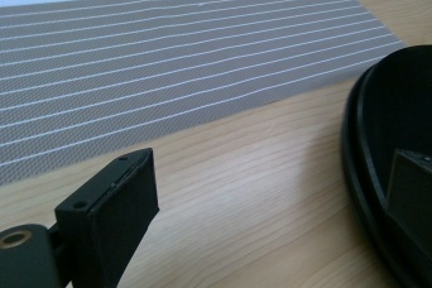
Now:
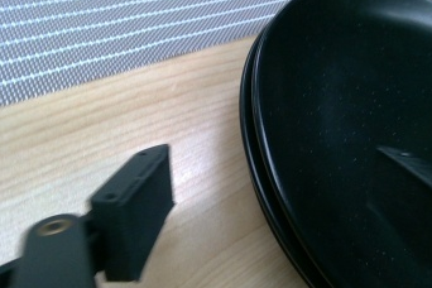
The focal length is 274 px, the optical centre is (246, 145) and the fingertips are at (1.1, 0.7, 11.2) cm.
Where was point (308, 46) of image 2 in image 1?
[387, 98]
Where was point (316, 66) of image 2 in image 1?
[393, 114]
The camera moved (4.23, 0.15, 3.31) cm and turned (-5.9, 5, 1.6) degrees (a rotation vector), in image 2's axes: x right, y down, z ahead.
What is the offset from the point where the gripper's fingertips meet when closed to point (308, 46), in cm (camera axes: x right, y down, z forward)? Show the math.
In image 1: (387, 98)
Lens distortion: small
Corrected for the turn = (387, 98) rotated by (5.9, -5, -1.6) degrees = (359, 67)
Shift in x = 359 - 308 = 51 px
Pixels from centre = 359 - 246 = 113 px
Depth = (focal length * move right - pixels from centre * move ahead) / shift = (274 * 4.23 - 113 * 3.31) / 51 = (1159.02 - 374.03) / 51 = 784.99 / 51 = 15.4 cm
Right of the camera = (x - centre x) * depth / focal length = (308 - 246) * 15.4 / 274 = 3.5 cm
Down from the camera = (y - centre y) * depth / focal length = (46 - 145) * 15.4 / 274 = -5.6 cm
From the fingertips = (right, down, depth) - fingertips = (3.5, -5.6, 15.4) - (1.1, 0.7, 11.2) = (2.4, -6.3, 4.2) cm
Between the fingers? no
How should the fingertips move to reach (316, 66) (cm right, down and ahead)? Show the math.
In image 1: (393, 114)
Lens distortion: small
Corrected for the turn = (393, 114) rotated by (5.9, -5, -1.6) degrees = (364, 83)
Shift in x = 364 - 316 = 48 px
Pixels from centre = 364 - 246 = 118 px
Depth = (focal length * move right - pixels from centre * move ahead) / shift = (274 * 4.23 - 118 * 3.31) / 48 = (1159.02 - 390.58) / 48 = 768.44 / 48 = 16.0 cm
Right of the camera = (x - centre x) * depth / focal length = (316 - 246) * 16.0 / 274 = 4.1 cm
Down from the camera = (y - centre y) * depth / focal length = (66 - 145) * 16.0 / 274 = -4.6 cm
From the fingertips = (right, down, depth) - fingertips = (4.1, -4.6, 16.0) - (1.1, 0.7, 11.2) = (3.0, -5.3, 4.8) cm
Between the fingers? no
